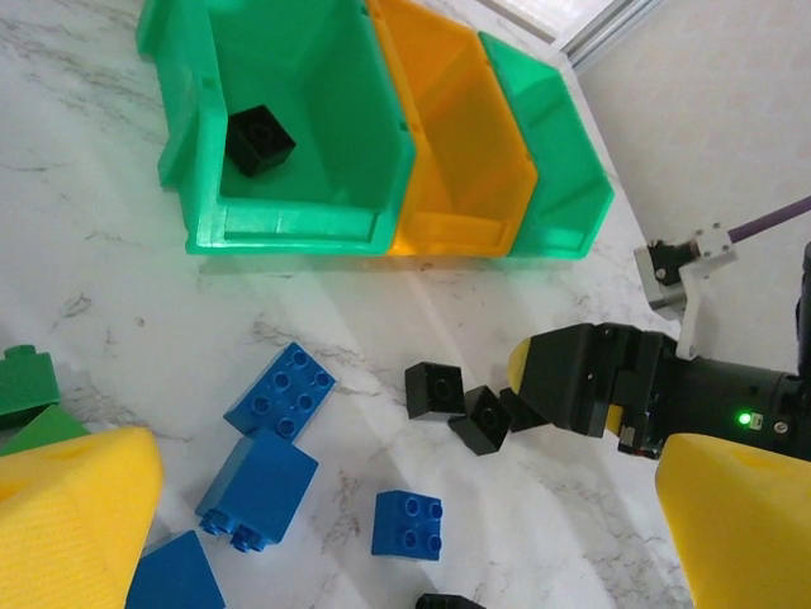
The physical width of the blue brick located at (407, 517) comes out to 3.6 cm.
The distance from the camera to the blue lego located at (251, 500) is 20.3 cm.
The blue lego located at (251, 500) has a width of 3.7 cm.
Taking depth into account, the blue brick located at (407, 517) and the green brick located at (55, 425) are 16.4 cm apart.
